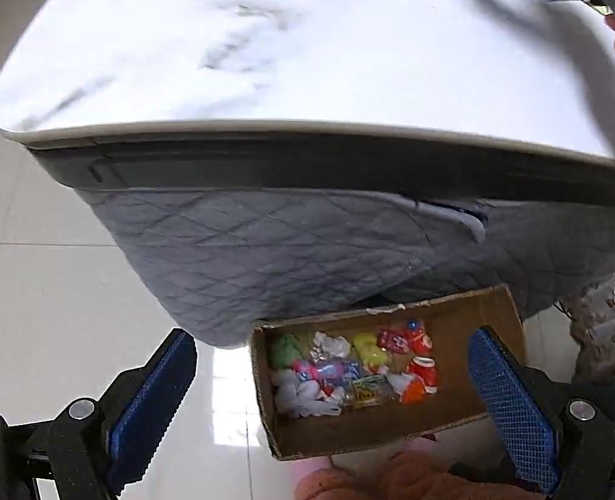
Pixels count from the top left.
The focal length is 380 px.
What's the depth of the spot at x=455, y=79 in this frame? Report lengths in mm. 188 millimetres.
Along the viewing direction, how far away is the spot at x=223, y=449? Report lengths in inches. 29.7 inches.
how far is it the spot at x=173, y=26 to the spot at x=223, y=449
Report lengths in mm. 825 millimetres.
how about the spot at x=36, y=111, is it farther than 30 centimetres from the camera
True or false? False.
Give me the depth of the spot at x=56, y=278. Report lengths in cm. 84.5 centimetres.
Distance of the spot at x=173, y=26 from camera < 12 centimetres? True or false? False.
